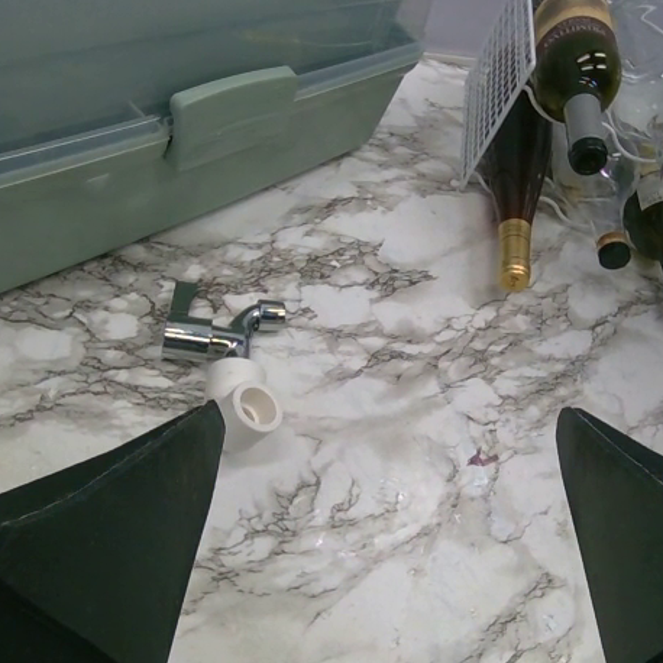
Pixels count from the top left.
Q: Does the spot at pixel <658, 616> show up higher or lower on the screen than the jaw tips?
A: Lower.
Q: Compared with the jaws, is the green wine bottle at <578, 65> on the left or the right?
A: Right.
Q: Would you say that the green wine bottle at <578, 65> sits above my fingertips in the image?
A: Yes.
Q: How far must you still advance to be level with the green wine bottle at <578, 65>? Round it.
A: Around 40 cm.
